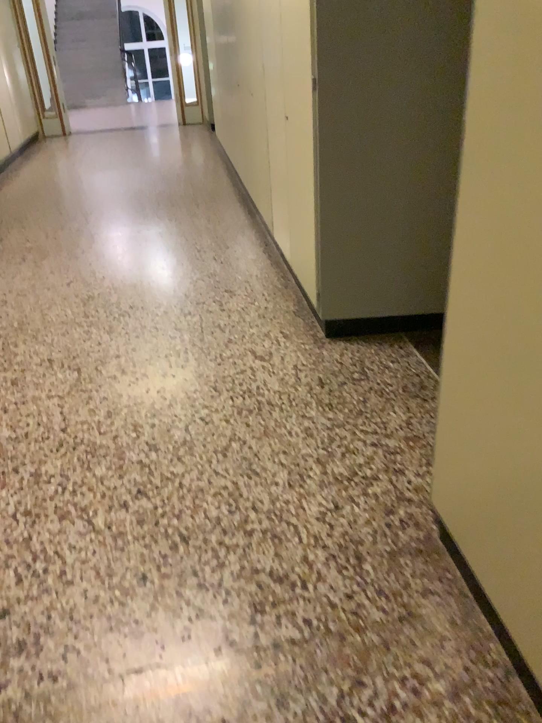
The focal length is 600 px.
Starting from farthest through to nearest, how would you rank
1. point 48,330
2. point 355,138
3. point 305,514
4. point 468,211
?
point 48,330 > point 355,138 > point 305,514 > point 468,211

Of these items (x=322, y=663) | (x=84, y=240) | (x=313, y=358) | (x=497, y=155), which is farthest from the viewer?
(x=84, y=240)

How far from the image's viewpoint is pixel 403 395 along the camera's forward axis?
2.47m

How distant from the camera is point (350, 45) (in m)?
2.36

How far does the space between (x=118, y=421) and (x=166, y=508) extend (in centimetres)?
59

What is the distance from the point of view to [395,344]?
287 cm

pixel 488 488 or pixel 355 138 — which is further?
pixel 355 138

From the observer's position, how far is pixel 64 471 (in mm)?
2178

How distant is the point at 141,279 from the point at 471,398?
2.80 m

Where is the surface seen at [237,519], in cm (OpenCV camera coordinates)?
(-10, 53, 191)

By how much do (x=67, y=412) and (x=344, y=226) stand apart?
1.45 m

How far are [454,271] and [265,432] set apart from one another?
3.76 feet

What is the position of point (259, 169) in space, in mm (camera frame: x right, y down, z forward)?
(-73, -1333, 4352)

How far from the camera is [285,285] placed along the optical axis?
140 inches

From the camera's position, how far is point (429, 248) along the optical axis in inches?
109

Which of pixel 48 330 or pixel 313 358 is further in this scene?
pixel 48 330

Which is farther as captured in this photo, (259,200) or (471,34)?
(259,200)

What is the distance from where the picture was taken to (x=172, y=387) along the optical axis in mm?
2635

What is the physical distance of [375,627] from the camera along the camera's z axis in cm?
154

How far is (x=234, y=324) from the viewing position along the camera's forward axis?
3139 millimetres

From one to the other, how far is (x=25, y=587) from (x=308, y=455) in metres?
1.00

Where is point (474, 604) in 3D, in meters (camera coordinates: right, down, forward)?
(0.53, 0.65, 1.57)

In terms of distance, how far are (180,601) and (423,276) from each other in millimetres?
1858
